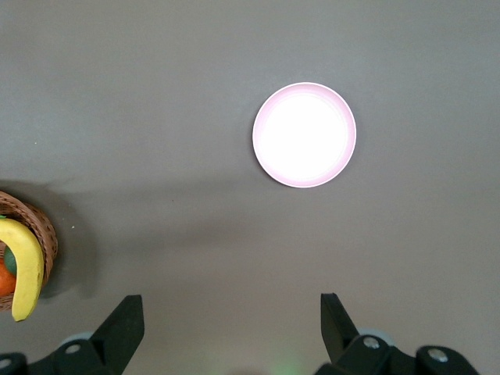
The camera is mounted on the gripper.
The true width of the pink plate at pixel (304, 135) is 20 cm.
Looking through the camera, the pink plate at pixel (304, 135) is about 59 cm away.
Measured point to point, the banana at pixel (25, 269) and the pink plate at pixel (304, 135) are 56 cm apart.
